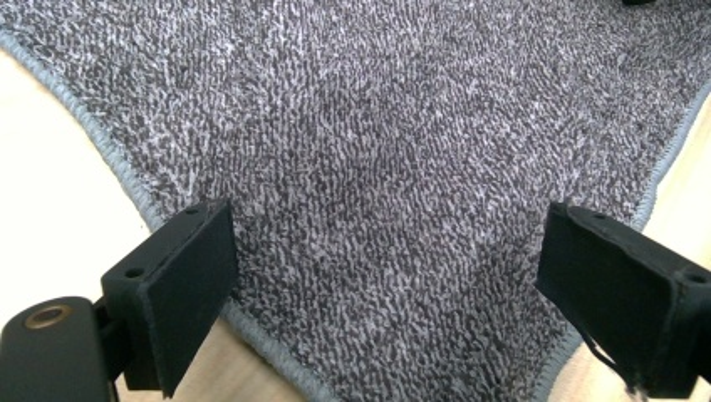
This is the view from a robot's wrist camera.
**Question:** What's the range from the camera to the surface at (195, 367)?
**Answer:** Around 3.4 in

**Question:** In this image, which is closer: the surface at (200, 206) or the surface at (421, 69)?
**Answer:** The surface at (200, 206)

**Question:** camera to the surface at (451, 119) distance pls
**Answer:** Around 4.6 in

